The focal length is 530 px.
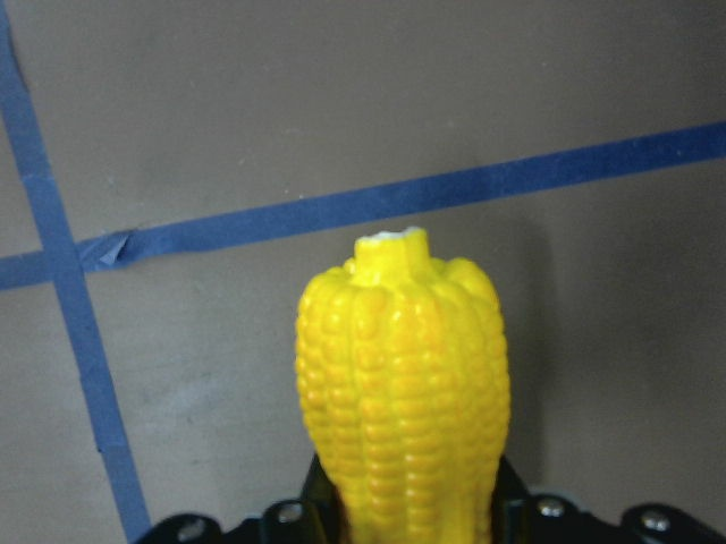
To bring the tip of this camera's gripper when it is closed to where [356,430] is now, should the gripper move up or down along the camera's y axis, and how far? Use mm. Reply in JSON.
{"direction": "up", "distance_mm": 25}

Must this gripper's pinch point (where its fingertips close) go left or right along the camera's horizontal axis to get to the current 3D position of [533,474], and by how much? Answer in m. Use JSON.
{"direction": "right", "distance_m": 0.029}

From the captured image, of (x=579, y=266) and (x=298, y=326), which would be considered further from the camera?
(x=579, y=266)

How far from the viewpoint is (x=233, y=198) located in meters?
0.156

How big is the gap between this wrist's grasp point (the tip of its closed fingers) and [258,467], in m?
0.049

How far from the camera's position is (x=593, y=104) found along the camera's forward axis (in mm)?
148

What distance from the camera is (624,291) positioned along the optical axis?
159 mm

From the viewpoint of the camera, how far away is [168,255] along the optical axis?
160 mm

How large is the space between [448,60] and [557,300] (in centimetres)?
7.7

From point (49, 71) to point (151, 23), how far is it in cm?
3.3

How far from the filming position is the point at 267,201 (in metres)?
0.156

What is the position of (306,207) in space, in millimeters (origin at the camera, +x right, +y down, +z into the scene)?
(-17, -19, 156)

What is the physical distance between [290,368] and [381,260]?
0.067 metres

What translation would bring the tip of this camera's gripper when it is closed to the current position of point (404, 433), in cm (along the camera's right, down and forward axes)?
(-0.4, -2.5, -5.3)

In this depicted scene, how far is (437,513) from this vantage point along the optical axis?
0.112 metres

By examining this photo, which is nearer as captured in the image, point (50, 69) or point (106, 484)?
point (50, 69)

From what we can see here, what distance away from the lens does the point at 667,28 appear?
14.4cm

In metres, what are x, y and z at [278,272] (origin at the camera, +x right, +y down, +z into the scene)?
(-0.026, 0.000, 0.160)

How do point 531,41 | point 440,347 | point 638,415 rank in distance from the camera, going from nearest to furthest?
point 440,347, point 531,41, point 638,415

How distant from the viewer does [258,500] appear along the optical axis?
17.6 cm

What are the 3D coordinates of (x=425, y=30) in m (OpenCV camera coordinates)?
(0.017, -0.068, 0.146)

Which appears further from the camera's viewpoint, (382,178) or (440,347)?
(382,178)

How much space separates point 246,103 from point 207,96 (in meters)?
0.012

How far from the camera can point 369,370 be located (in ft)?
0.349

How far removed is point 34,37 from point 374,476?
151mm

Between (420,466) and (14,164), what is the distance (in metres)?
0.145

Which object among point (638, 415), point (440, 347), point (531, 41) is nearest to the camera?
point (440, 347)
